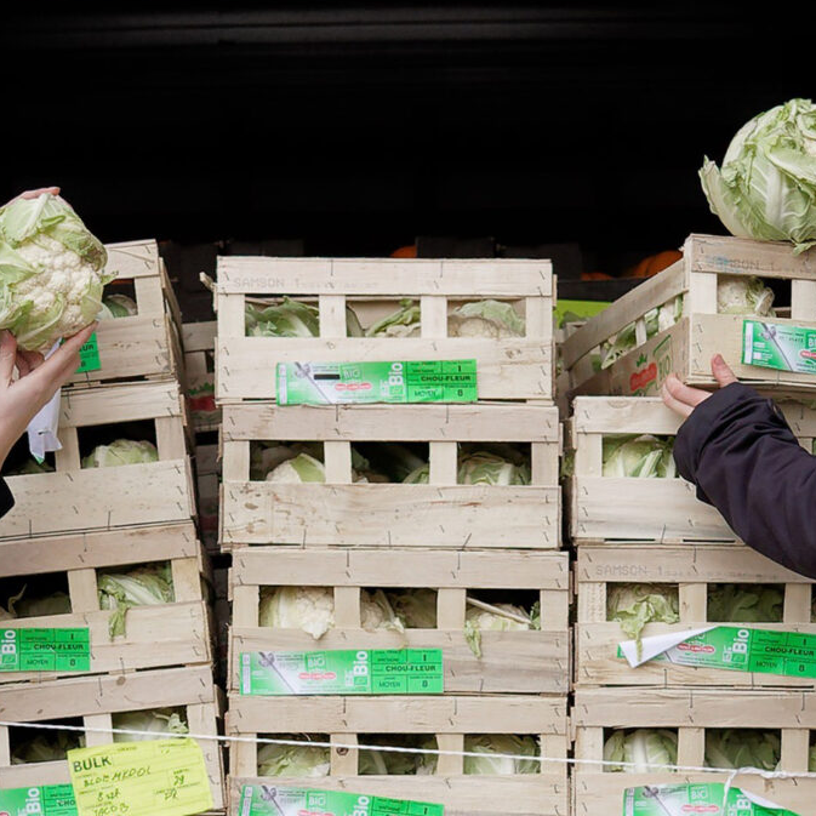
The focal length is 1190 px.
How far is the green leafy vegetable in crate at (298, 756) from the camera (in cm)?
284.4
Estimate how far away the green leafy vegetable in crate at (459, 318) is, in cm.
287.1
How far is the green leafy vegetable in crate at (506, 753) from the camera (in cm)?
286.7
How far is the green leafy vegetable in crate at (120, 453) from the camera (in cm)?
290.0
